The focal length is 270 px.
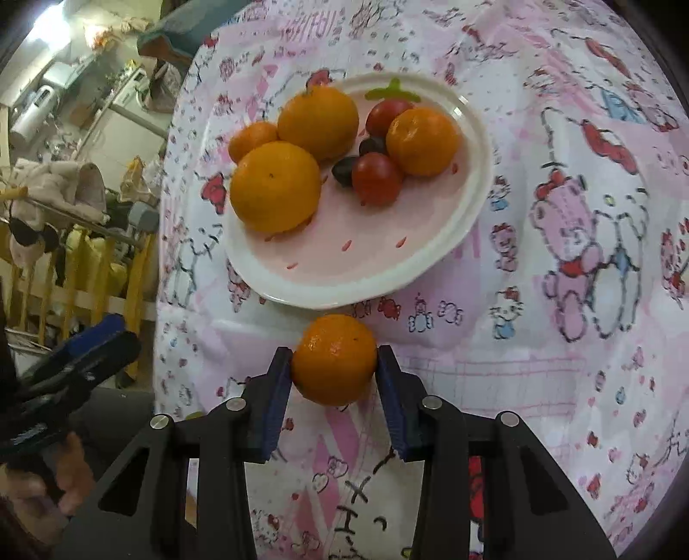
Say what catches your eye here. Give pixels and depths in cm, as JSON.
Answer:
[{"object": "orange", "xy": [334, 359], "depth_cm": 10.3}]

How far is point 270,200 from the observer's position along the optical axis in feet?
0.505

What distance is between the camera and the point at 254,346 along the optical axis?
0.183 metres

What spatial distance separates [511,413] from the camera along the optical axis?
2.55 inches

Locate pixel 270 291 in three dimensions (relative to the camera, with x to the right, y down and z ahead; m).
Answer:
(-0.037, 0.003, 0.152)

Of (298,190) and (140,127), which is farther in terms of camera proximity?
(140,127)

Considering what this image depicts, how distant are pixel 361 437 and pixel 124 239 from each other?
1507 millimetres

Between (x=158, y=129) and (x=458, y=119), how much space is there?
278.4cm

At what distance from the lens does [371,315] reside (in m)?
0.148

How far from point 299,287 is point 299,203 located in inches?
2.13

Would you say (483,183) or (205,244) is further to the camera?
(205,244)

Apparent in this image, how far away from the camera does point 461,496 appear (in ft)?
0.132

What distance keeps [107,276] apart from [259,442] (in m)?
1.664

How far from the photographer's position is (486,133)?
113 mm

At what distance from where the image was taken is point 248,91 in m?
0.255

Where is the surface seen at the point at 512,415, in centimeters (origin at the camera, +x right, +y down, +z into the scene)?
(5.7, 4.1, 6.4)

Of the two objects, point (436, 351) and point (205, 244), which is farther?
point (205, 244)

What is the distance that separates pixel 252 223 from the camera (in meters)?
0.169
